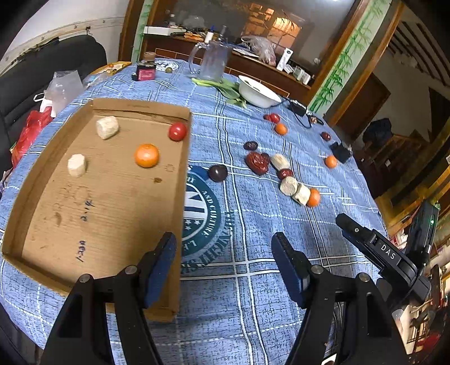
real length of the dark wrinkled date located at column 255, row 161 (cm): 4
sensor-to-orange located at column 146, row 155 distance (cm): 20
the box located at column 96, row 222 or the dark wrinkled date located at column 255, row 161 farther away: dark wrinkled date
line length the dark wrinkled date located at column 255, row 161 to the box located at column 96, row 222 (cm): 25
